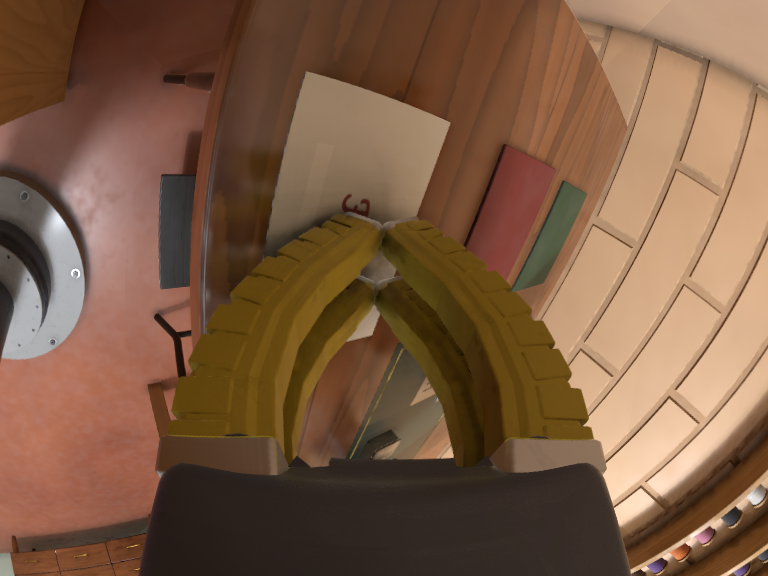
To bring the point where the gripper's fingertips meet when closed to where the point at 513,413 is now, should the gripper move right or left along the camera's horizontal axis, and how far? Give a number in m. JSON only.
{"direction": "right", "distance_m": 0.032}

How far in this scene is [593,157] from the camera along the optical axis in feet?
0.905

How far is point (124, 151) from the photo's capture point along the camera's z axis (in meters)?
0.557

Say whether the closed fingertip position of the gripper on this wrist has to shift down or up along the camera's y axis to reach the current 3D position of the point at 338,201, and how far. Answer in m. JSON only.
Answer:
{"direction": "up", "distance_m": 0.023}

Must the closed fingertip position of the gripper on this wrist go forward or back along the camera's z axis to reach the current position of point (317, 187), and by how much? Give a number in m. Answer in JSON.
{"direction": "back", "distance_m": 0.029}

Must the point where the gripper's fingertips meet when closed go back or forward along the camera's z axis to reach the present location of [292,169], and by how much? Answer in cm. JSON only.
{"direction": "back", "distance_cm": 3.9}

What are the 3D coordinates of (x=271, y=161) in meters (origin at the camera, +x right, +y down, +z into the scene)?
(-0.038, -0.043, 0.101)

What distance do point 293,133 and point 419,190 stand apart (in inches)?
2.82

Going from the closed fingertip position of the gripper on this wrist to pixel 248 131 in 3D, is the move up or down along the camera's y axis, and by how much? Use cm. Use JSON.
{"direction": "up", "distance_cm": 3.8}

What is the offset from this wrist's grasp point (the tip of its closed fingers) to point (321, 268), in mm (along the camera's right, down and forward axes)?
(-17, 5, -44)

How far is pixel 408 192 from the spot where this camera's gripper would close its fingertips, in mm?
36

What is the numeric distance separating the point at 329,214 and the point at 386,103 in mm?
50

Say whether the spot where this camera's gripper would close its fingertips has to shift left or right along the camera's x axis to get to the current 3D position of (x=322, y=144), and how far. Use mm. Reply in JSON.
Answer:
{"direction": "left", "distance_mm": 19}

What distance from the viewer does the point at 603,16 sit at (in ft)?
0.978

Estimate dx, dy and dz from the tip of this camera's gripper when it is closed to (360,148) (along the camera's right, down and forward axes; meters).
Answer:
(-0.006, -0.042, -0.027)

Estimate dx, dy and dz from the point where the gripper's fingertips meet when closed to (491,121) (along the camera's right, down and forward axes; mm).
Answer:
(61, -78, 9)

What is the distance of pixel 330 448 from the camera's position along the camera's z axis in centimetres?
26.3

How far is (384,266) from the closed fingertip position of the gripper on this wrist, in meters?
0.022

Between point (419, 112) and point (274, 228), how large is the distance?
77 millimetres

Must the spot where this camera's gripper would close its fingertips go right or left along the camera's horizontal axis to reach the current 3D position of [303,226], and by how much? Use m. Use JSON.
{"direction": "left", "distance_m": 0.028}
